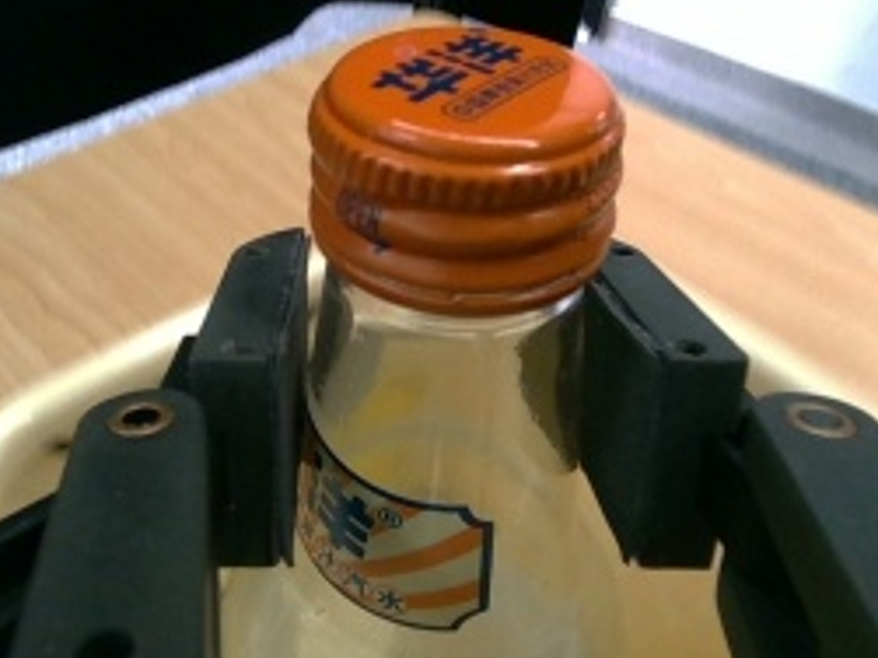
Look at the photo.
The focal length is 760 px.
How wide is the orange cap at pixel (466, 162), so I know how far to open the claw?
30 mm, roughly.
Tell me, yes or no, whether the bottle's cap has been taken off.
No, the cap is still on the bottle.
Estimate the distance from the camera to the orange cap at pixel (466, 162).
Maybe 66 mm.
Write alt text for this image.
Black gripper jaws hold a clear glass bottle with an orange cap above a wood-grain surface.
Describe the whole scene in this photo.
A black two-jawed gripper is closed around the neck of a clear glass bottle with an orange screw cap and an orange, white and dark blue label. Behind it are the curved rim of a cream-coloured container and a light wood-grain surface. The far background is dark on the left and bright on the right.
